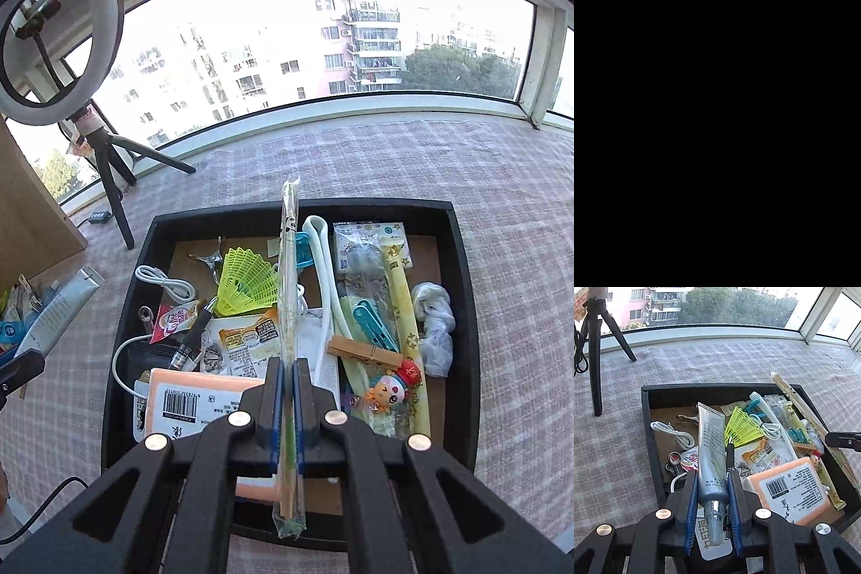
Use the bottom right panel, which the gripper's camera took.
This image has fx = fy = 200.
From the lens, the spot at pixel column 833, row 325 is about 83.1 centimetres away.
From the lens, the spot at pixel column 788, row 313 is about 62.0 centimetres away.
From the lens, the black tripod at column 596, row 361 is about 24.5 centimetres away.
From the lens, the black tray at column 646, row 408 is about 27.0 centimetres away.
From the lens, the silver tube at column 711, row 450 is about 12.6 centimetres away.
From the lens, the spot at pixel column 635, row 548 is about 5.6 centimetres away.
